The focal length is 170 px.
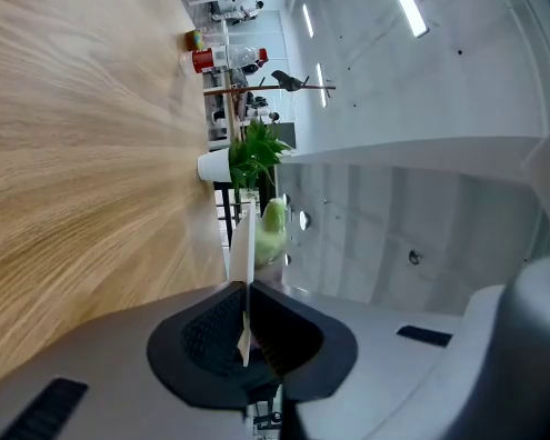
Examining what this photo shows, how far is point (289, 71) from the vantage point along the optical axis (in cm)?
397.1

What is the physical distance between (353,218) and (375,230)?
2.762ft

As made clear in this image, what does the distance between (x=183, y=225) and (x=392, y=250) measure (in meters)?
3.883

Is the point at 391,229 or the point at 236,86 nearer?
the point at 236,86

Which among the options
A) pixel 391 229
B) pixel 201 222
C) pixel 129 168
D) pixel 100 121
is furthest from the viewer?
pixel 391 229

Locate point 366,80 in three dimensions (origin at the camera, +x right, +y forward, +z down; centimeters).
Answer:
(215.5, 284.9, -297.5)

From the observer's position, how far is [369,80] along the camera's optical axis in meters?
2.768

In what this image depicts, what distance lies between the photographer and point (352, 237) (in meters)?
4.578

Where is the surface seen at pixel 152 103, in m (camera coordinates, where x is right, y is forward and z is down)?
(-0.197, 0.193, -0.192)

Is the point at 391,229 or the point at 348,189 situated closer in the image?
the point at 391,229

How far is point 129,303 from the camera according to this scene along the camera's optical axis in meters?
0.148

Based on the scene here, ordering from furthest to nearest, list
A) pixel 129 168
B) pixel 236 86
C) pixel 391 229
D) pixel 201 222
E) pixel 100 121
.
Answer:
pixel 391 229, pixel 236 86, pixel 201 222, pixel 129 168, pixel 100 121

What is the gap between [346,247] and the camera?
497.1cm

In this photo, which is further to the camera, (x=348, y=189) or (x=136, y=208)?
(x=348, y=189)

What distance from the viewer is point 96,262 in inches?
4.22

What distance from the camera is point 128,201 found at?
15.9 cm

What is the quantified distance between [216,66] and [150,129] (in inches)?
9.93

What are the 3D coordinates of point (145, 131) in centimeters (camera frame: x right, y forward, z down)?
(-19.1, 18.3, -13.1)

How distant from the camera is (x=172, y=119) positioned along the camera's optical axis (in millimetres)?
268

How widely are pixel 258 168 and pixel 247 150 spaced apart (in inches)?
2.24

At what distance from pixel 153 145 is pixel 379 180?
158.24 inches

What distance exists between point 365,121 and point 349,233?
2.946 metres

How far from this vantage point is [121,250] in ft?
0.477
